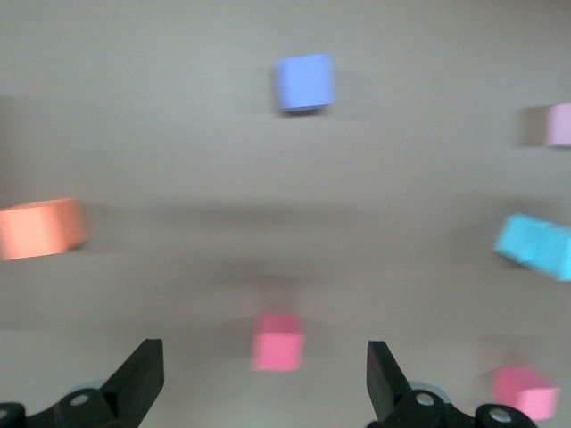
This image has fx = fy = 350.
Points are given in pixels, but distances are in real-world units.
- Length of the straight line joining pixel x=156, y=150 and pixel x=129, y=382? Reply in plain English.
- The distance is about 41.4 centimetres.
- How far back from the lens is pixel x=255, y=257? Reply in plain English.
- Pixel x=255, y=257 sits about 52.9 centimetres away.
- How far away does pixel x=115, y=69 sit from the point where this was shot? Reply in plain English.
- The camera is 45.1 centimetres from pixel x=115, y=69.
